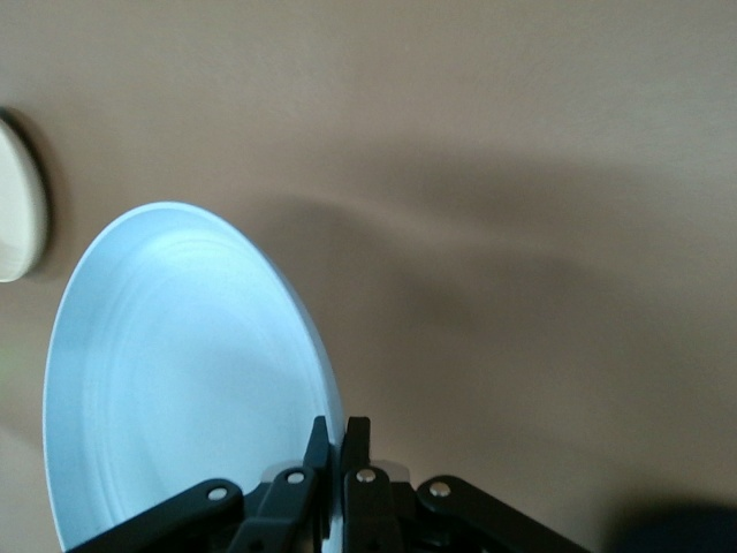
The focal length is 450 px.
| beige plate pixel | <17, 209> |
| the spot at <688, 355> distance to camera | 24 cm. |
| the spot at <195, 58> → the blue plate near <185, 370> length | 25 cm. |
